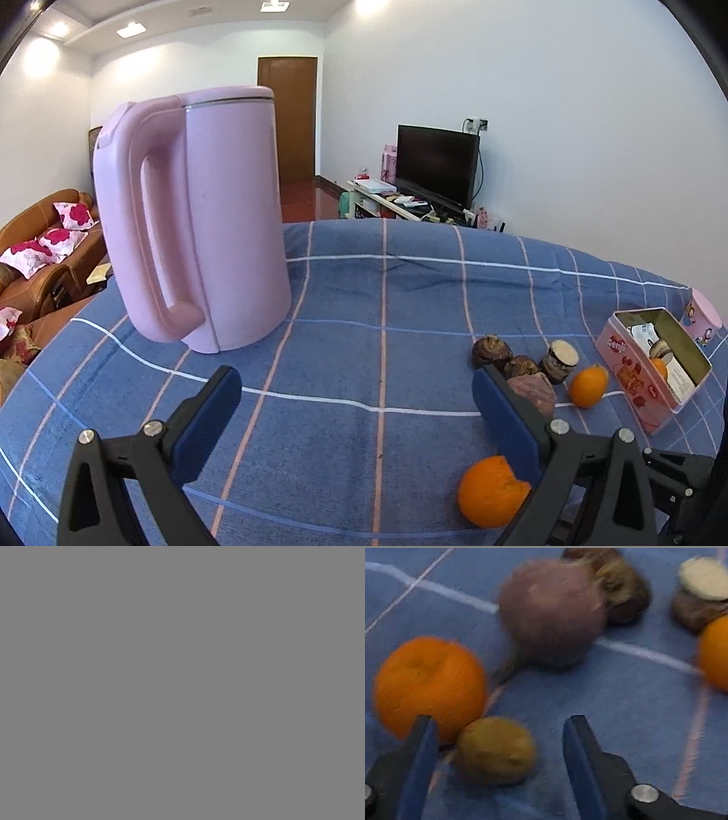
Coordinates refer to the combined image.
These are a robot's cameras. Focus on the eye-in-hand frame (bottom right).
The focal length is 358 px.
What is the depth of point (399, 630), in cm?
19.8
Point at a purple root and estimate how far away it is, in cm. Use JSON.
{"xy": [552, 618], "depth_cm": 13.9}
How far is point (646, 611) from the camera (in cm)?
18.6
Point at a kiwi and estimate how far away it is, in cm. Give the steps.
Position in the image: (497, 750)
Opposite edges: (456, 743), (537, 760)
Size in the image = √((537 − 456)² + (760 − 743)²) = 83 px
Actual size ≈ 3.0 cm
Distance = focal length × actual size / size in the image = 358 × 3.0 / 83 = 12.9 cm
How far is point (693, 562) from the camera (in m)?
0.167
